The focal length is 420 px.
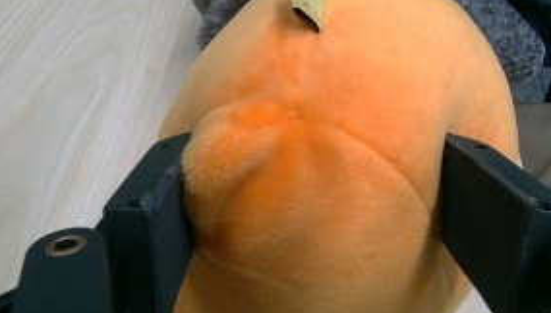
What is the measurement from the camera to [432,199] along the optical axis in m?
0.088

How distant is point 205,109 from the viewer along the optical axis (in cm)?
9.3

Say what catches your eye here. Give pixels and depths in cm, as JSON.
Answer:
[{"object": "orange plush ball", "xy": [345, 157], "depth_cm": 7.8}]

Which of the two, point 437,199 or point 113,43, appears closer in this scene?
point 437,199

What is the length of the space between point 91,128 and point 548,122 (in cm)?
34.5

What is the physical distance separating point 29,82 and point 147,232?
0.205m

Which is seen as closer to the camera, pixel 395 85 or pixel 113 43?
pixel 395 85

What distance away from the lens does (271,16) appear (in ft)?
0.301

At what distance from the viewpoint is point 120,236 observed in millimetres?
68

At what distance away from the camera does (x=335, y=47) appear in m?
0.085

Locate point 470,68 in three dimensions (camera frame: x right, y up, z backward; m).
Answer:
(0.046, 0.021, -0.097)

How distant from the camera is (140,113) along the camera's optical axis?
0.221 meters

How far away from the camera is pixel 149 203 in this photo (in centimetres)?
6.9

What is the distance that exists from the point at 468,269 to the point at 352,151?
0.034 m

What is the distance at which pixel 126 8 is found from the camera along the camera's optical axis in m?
0.267

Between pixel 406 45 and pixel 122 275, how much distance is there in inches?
2.81

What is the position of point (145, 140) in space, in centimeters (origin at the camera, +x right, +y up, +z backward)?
(-6.5, 0.8, -21.1)

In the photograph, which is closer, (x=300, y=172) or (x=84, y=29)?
(x=300, y=172)
